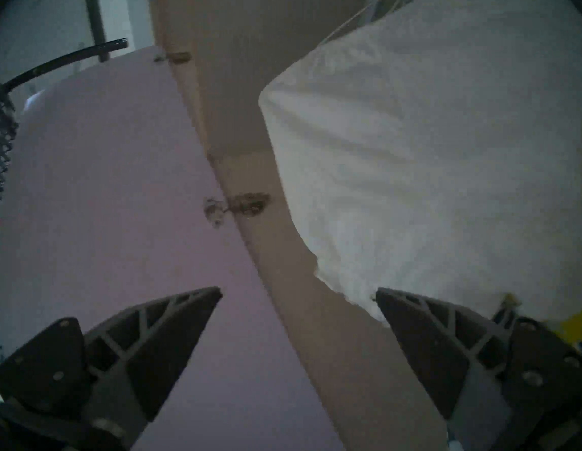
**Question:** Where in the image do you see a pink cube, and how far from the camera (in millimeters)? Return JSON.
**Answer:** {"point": null, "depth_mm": null}

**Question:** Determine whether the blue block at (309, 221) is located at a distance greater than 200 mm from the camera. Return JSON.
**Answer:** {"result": null}

**Question:** Find the lilac door and give the pixel. Return JSON.
**Answer:** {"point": [103, 201]}

